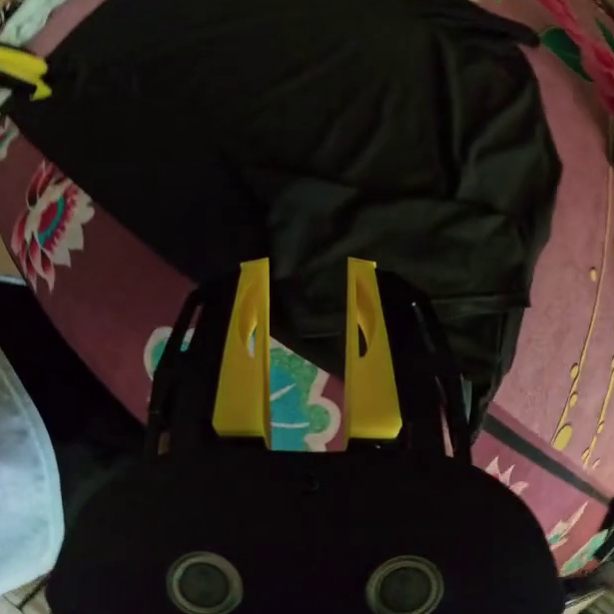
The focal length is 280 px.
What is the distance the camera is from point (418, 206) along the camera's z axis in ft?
0.644

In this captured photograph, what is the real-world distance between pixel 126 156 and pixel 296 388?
250mm

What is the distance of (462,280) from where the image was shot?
0.198m

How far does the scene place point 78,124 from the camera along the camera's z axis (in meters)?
0.196

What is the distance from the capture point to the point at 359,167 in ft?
0.644

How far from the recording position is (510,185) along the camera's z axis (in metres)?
0.197

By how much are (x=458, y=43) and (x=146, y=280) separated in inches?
16.24

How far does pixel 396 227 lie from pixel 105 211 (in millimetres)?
251

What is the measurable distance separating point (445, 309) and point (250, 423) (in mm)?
182

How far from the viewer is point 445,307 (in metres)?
0.200

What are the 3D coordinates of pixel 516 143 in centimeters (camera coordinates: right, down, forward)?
(21.0, -15.2, 19.7)

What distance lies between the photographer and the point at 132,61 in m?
0.193

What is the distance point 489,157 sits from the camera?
197 mm

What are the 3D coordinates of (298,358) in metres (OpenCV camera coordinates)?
(-0.007, 0.038, 0.204)

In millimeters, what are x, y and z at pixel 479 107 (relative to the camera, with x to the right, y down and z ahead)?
(174, -189, 197)

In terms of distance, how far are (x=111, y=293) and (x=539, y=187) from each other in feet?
1.331

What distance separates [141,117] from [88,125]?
7.3cm

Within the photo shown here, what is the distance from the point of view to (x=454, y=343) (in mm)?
203
